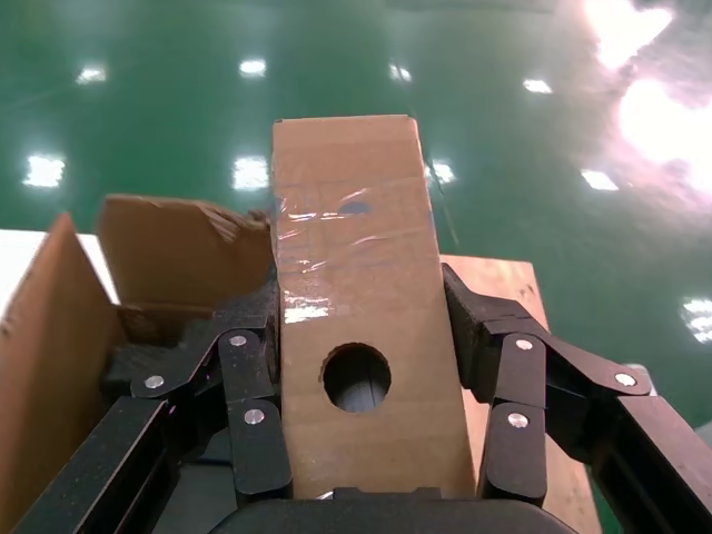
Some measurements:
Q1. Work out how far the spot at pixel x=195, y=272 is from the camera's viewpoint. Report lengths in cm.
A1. 47.2 centimeters or so.

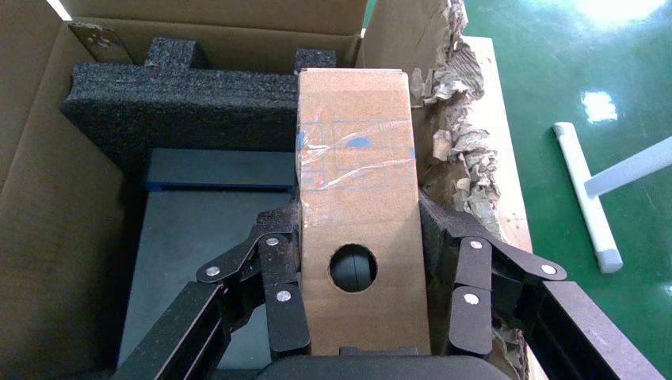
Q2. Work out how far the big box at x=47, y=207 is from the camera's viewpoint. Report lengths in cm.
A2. 27.8 centimeters or so.

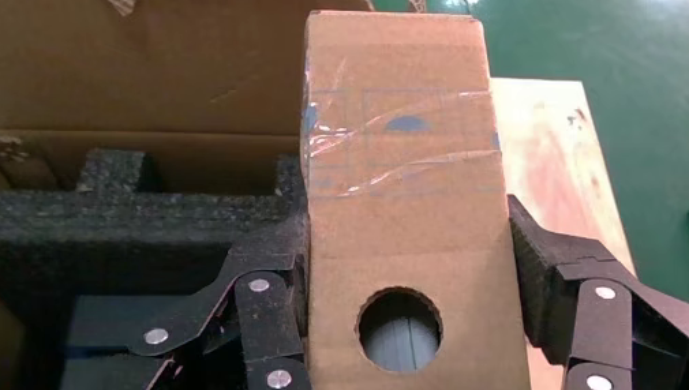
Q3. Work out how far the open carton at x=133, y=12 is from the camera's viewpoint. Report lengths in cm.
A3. 36.5 centimeters or so.

